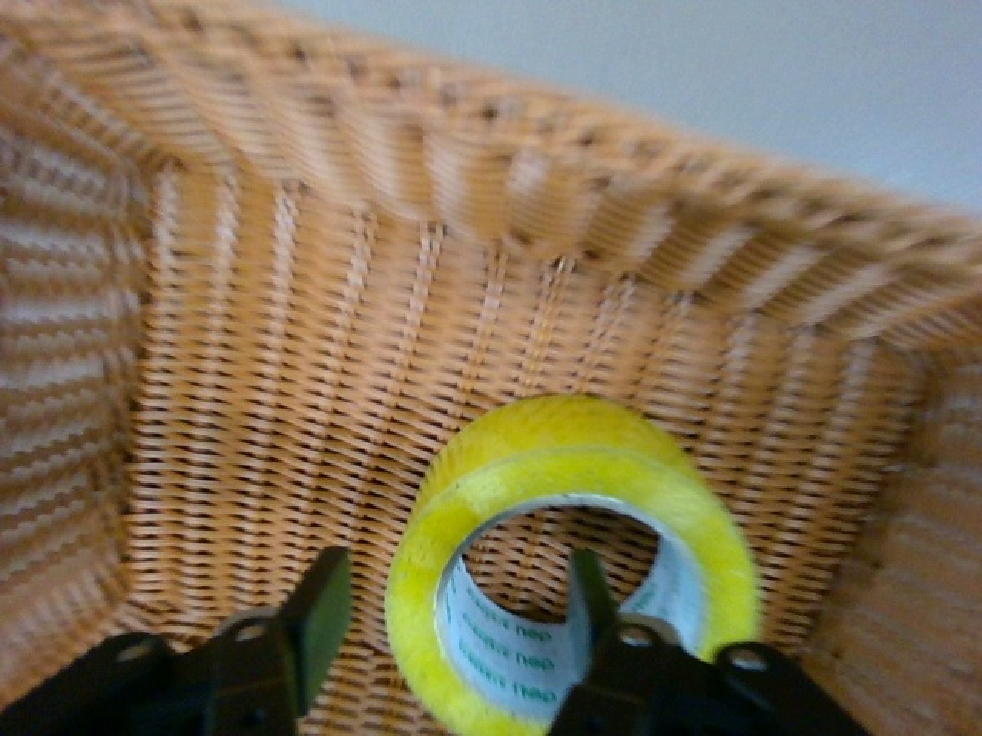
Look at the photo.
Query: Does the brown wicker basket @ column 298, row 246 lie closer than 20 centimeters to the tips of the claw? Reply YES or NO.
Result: YES
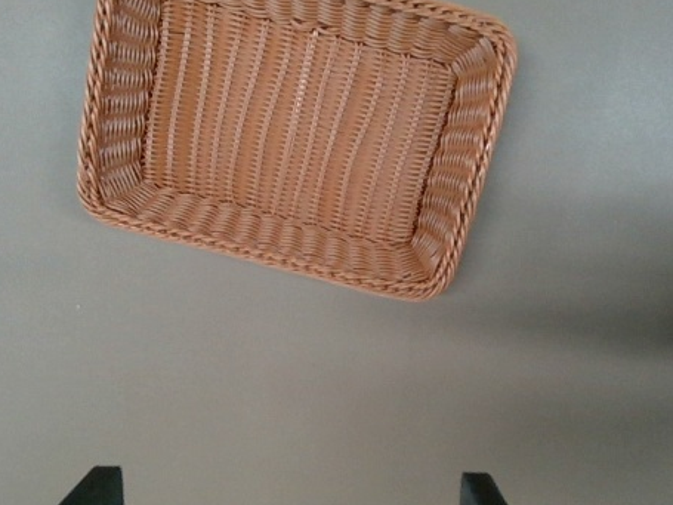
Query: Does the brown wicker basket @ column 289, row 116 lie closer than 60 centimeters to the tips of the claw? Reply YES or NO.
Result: YES
